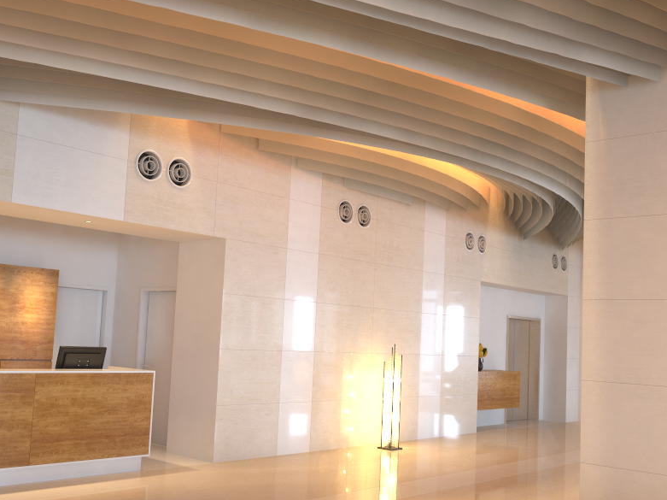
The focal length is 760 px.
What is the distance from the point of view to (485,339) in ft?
46.6

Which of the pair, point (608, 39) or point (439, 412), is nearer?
point (608, 39)

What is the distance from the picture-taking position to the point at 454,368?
12.5 m

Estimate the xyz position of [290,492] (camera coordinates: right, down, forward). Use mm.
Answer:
(-408, 2317, 7167)

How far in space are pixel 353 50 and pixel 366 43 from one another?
129mm

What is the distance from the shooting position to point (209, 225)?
8.75 meters

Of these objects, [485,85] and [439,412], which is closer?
[485,85]

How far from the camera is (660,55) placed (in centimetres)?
562

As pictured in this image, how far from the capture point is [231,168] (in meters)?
9.04

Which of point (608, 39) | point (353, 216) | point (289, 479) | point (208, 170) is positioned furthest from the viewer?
point (353, 216)

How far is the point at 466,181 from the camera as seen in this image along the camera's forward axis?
11.6 m

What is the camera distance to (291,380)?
9623 mm

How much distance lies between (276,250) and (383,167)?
81.4 inches

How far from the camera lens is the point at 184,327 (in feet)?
30.4

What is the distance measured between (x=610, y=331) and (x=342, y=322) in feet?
16.7

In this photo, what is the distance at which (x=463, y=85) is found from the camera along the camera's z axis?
7.27 metres

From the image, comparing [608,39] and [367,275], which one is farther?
[367,275]

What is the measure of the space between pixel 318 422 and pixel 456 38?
619 centimetres

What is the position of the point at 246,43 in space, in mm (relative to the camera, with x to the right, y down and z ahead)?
(-724, -1714, 6330)

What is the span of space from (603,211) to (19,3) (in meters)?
4.63

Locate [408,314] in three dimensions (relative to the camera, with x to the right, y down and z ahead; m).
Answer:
(1.15, 0.98, 11.57)

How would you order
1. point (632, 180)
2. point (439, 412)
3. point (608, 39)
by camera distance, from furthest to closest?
point (439, 412) → point (632, 180) → point (608, 39)

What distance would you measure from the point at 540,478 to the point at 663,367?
3.64m
